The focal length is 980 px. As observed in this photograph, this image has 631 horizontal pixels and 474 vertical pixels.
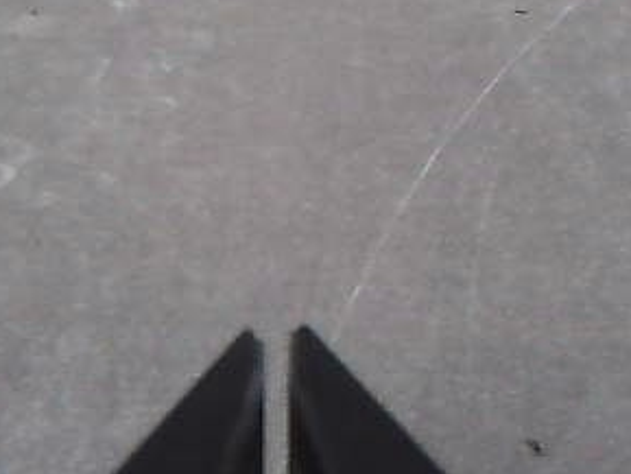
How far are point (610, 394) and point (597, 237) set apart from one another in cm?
6.8

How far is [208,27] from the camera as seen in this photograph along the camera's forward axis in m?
0.43

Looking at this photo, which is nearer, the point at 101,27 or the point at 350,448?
the point at 350,448

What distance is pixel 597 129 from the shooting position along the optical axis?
1.253ft

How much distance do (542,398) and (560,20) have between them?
0.761 ft

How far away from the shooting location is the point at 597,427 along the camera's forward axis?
27.1 centimetres

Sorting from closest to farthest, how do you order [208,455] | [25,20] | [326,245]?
[208,455] → [326,245] → [25,20]

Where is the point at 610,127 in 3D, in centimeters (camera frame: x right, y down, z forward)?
(11.4, -4.2, 38.4)

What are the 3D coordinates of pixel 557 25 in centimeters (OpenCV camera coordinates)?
(11.1, -9.7, 44.8)

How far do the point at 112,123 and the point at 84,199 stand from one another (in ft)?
0.16

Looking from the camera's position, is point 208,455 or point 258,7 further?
point 258,7

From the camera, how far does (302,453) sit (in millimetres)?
107

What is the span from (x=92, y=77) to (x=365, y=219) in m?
0.14

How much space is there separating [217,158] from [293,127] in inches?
1.39

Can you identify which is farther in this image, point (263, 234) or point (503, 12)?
point (503, 12)

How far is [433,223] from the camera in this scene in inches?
13.10

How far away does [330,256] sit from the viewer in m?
0.32

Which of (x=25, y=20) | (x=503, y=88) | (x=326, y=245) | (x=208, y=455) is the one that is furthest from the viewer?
(x=25, y=20)

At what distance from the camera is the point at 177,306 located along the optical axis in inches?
11.65

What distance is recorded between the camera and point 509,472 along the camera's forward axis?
0.848ft

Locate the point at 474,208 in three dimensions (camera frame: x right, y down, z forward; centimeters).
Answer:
(5.4, -1.0, 34.0)

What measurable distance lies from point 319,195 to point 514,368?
93 millimetres

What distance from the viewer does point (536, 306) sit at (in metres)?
0.30
